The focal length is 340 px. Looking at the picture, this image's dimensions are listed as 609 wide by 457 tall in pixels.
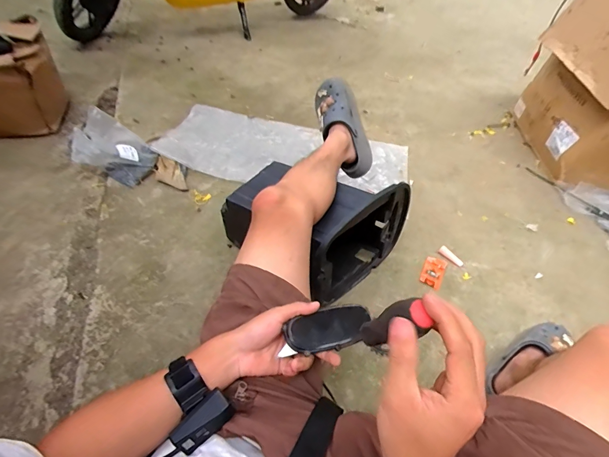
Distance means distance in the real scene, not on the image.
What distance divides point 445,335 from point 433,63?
6.029 feet

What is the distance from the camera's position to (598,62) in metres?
1.03

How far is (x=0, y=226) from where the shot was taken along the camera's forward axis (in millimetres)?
839

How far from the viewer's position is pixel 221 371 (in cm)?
41.9

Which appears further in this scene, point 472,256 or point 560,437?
point 472,256

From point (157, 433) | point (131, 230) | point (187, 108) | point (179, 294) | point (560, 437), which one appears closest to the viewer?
point (560, 437)

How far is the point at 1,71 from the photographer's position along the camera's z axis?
3.151 ft

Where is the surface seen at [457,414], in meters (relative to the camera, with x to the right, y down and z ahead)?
(0.108, 0.131, 0.241)

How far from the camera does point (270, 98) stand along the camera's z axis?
1385 mm

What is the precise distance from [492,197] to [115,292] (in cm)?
109.9

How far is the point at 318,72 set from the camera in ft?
5.04

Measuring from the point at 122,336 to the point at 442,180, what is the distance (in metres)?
1.01

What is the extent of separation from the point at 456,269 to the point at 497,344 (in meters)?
0.20

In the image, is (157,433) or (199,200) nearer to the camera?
(157,433)

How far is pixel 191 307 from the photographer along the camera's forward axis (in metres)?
0.75

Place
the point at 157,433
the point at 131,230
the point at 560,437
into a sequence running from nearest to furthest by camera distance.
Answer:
the point at 560,437
the point at 157,433
the point at 131,230

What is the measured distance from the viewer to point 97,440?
1.179ft

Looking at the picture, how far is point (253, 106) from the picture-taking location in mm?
1334

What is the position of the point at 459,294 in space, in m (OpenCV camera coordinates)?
(0.383, 0.163, 0.848)

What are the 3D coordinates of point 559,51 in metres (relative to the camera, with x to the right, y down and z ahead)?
(0.857, -0.594, 1.150)

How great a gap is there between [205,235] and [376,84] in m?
1.09

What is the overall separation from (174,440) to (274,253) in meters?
0.27

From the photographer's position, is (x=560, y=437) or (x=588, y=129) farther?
(x=588, y=129)
